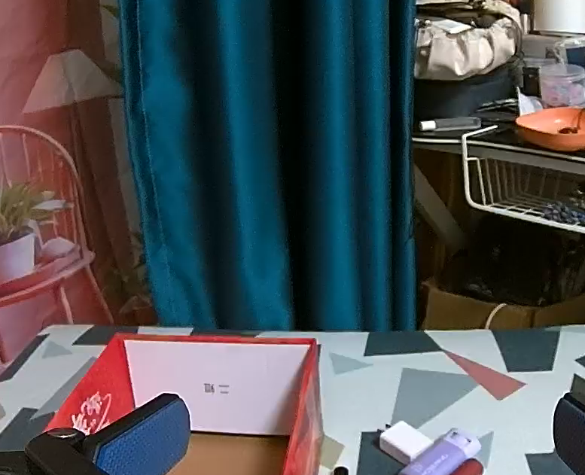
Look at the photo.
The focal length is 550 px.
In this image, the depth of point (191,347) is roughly 603 mm.
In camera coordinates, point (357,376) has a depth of 727 mm.
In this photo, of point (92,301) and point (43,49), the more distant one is point (92,301).
